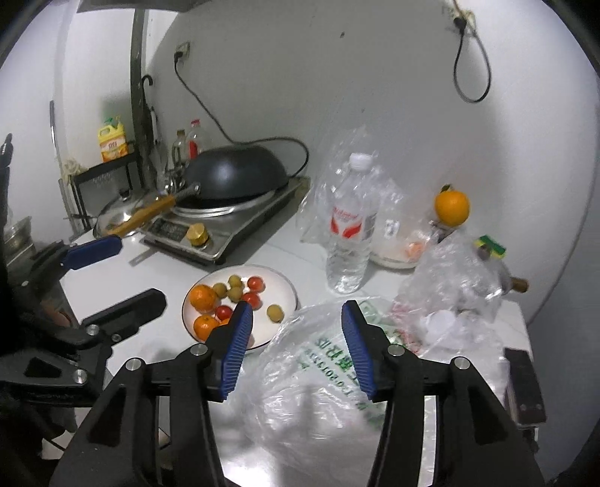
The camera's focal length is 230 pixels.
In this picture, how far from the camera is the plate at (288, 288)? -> 35.5 cm
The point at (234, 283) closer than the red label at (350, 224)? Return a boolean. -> false
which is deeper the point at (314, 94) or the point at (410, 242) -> the point at (314, 94)
